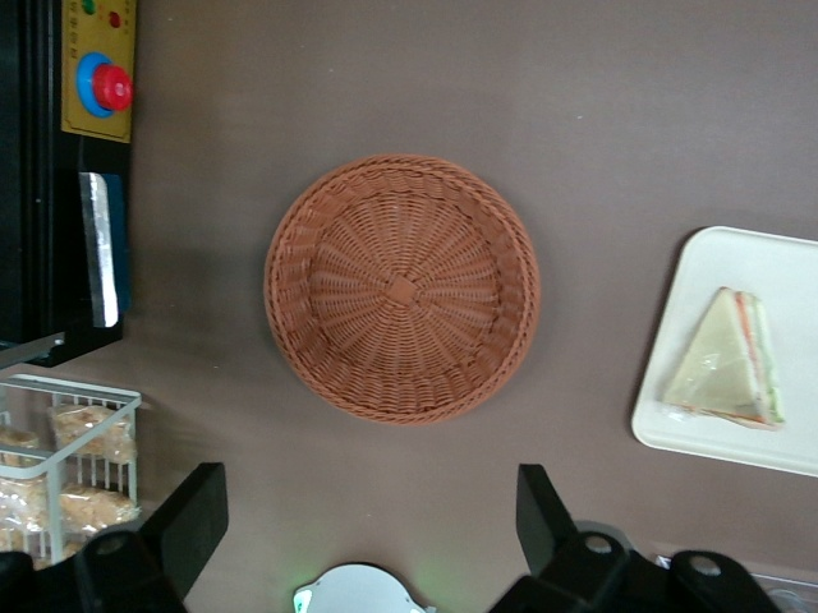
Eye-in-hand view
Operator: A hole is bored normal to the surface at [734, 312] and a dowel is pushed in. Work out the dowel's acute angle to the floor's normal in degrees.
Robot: 6
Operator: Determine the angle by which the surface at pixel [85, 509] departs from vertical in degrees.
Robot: 87
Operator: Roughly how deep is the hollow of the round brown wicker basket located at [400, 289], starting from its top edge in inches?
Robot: 2
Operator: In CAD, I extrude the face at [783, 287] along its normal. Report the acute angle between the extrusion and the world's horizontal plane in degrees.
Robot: 89
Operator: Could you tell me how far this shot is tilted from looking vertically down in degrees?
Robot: 15
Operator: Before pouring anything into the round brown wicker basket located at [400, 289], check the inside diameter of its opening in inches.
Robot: 11
